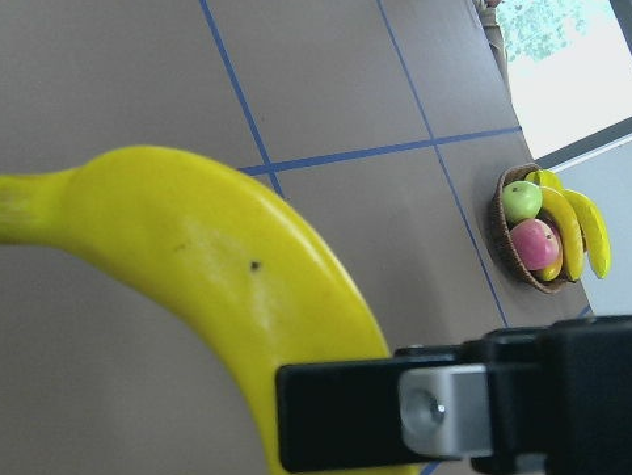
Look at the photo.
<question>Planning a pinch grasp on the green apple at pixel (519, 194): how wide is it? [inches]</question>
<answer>2.5 inches</answer>
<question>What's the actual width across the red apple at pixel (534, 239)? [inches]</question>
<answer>2.6 inches</answer>
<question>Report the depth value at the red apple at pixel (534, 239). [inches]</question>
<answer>39.1 inches</answer>
